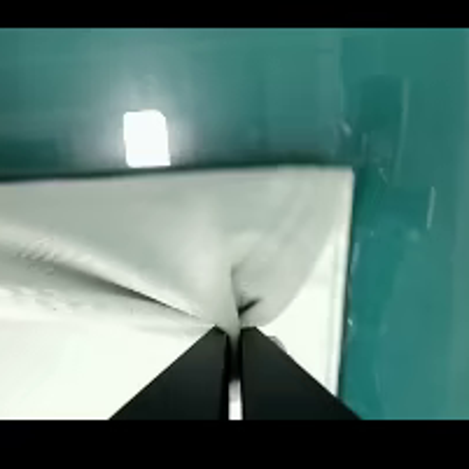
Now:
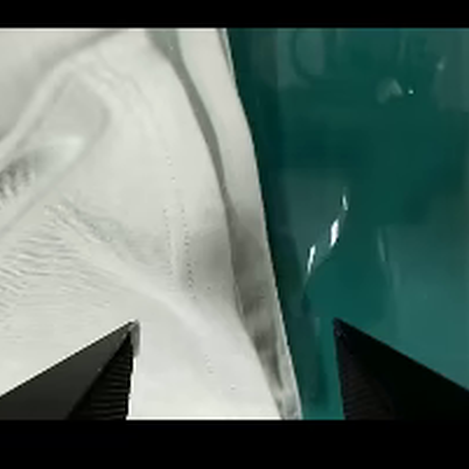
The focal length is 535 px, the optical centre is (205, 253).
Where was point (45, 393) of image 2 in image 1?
on the gripper
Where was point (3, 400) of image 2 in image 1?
on the gripper
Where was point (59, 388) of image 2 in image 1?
on the gripper
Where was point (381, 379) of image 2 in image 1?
on the gripper
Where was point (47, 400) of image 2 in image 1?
on the gripper
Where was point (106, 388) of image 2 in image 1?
on the gripper
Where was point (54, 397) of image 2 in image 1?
on the gripper
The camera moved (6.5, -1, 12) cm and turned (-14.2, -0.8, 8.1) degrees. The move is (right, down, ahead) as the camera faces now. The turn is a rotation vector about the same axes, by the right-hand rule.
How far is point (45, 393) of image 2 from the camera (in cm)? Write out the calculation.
Match in image 1: it moves with the camera, so can't triangulate
Estimated depth ≈ 11.8 cm
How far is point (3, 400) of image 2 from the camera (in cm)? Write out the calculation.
Match in image 1: it moves with the camera, so can't triangulate
Estimated depth ≈ 11.5 cm
